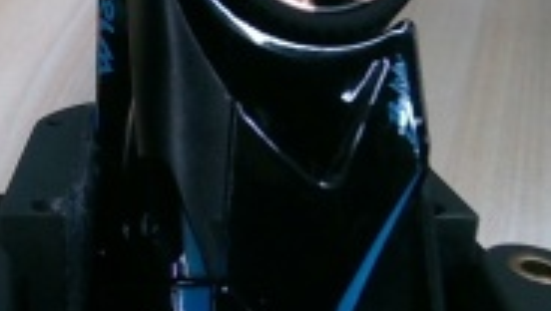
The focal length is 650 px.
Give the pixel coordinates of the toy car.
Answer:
(279, 127)

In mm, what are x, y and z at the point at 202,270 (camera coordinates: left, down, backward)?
(8, 13, -73)

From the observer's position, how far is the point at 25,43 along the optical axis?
20.1cm

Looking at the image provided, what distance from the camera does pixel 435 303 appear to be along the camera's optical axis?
7.4 cm

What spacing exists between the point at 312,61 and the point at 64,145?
0.04 metres

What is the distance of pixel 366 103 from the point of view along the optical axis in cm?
7.3

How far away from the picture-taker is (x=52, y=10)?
0.684ft

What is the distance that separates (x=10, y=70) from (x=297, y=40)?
0.505 ft

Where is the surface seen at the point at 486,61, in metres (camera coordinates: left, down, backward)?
(-0.061, -0.029, -0.208)

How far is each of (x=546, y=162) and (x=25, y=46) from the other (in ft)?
0.52

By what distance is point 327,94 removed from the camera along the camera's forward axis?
7.2 centimetres

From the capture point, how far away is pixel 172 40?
0.07m

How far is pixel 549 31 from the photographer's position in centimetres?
21.5

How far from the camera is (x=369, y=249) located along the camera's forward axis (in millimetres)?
74

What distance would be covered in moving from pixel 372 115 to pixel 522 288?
2.3 centimetres
